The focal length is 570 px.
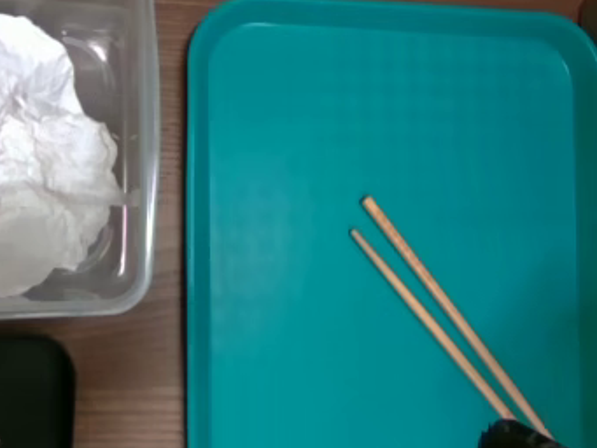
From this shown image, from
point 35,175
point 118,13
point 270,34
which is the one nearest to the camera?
point 35,175

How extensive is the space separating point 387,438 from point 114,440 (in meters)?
0.18

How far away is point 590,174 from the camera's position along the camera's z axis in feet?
1.49

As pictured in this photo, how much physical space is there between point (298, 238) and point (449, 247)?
11.1cm

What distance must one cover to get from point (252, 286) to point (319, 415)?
0.322 feet

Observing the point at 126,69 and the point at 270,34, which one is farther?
the point at 270,34

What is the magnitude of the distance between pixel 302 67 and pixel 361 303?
0.547 feet

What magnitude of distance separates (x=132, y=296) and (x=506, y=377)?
0.27m

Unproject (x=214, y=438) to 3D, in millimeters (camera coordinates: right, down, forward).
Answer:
(-55, 139, 361)

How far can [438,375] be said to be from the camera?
41.2 cm

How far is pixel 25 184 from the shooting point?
0.31 meters

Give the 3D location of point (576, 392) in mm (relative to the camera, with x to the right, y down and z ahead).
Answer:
(200, 123, 443)

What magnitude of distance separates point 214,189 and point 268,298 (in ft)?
0.26

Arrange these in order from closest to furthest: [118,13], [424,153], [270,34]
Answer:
[118,13] → [270,34] → [424,153]

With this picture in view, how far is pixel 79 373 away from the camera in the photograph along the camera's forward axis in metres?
0.34

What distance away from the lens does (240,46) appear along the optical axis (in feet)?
1.26

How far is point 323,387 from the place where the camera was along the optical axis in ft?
1.26

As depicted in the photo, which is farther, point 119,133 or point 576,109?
point 576,109

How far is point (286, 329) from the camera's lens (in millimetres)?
381

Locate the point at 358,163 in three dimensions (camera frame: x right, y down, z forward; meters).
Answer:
(0.039, -0.041, 0.405)

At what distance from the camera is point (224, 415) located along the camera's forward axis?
36.4cm

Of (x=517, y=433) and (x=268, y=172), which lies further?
(x=268, y=172)

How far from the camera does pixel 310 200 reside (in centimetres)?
39.2
